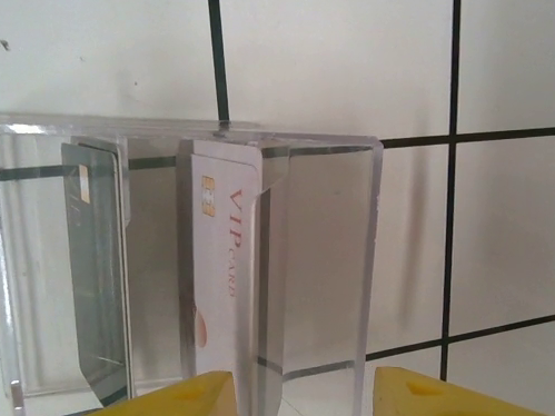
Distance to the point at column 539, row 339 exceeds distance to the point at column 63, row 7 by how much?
3.2 inches
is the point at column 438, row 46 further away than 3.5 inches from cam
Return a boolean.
true
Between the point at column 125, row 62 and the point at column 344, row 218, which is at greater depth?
the point at column 344, row 218
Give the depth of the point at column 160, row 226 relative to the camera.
6.6 inches
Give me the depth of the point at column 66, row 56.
6.0 inches
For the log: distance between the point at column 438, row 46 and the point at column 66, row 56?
5.7 inches
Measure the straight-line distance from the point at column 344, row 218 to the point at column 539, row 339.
5.5 inches
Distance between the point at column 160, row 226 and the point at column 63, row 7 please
3.1 inches
